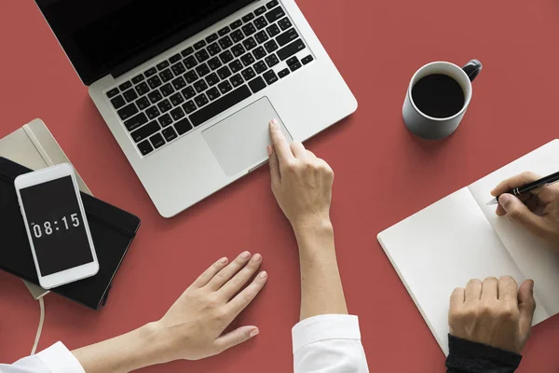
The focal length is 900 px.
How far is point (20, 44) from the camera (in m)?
1.29
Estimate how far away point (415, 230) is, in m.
1.25
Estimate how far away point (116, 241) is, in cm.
123.7
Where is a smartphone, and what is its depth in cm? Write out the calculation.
Location: (56, 226)
Opposite edges: (43, 169), (70, 282)
Apparent size = sqrt((70 - 43)**2 + (282 - 169)**2) = 116 px
Actual size ~ 15.7 cm
Depth = focal length * actual size / apparent size = 900 * 15.7 / 116 = 121.8 cm
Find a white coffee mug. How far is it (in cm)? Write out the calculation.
Location: (439, 123)
Opposite edges: (415, 133), (471, 60)
Apparent size = sqrt((471 - 415)**2 + (133 - 60)**2) = 92 px
Actual size ~ 12.4 cm
Depth = focal length * actual size / apparent size = 900 * 12.4 / 92 = 121.3 cm
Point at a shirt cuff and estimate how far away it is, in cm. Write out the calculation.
Location: (325, 329)
Opposite edges: (293, 335), (358, 324)
Apparent size = sqrt((358 - 293)**2 + (335 - 324)**2) = 66 px
Actual size ~ 8.7 cm
Depth = focal length * actual size / apparent size = 900 * 8.7 / 66 = 118.6 cm
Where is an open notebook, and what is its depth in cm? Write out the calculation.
Location: (471, 246)
Opposite edges: (402, 282), (557, 170)
Apparent size = sqrt((557 - 402)**2 + (282 - 170)**2) = 191 px
Actual size ~ 26.1 cm
Depth = focal length * actual size / apparent size = 900 * 26.1 / 191 = 123.0 cm
